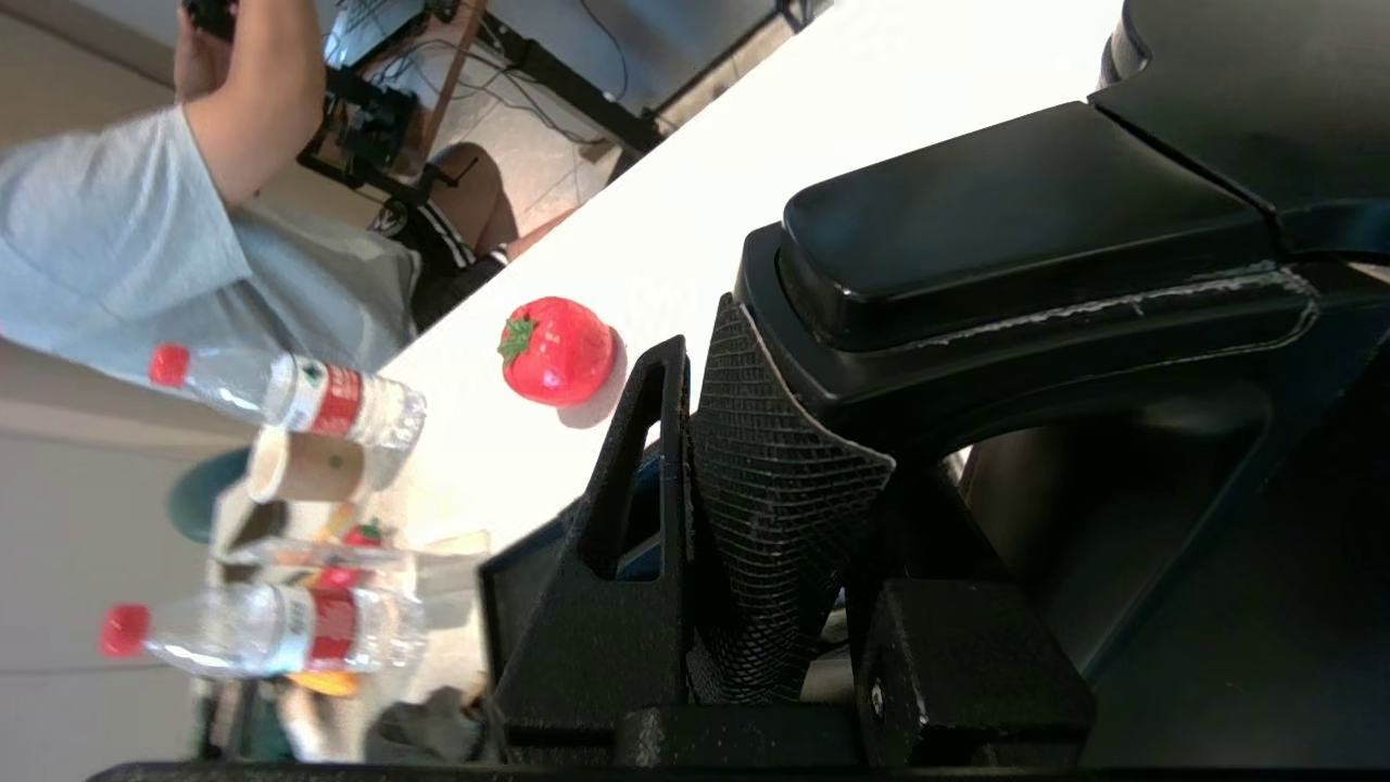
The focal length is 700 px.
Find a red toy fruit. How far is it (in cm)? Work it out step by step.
Position in the image: (556, 349)
Endpoints: (505, 327), (607, 378)
Size in the image = √((607 − 505)² + (378 − 327)²) = 114 px
Physical size ≈ 7.8 cm
Distance from the camera = focal length × physical size / size in the image = 700 × 7.8 / 114 = 47.9 cm
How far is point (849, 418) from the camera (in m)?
0.08
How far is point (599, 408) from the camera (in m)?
0.50
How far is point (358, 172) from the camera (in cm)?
107.8
